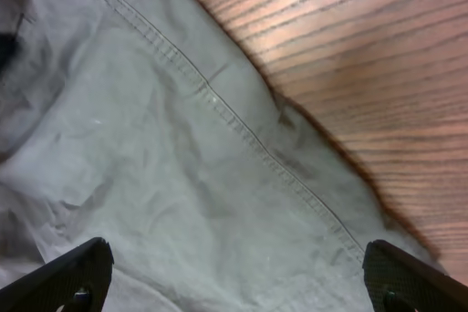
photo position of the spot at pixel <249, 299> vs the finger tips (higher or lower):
lower
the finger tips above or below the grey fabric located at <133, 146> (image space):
below
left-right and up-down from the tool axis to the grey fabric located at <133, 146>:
10 cm left / 4 cm down
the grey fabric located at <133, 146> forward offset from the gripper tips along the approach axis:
17 cm
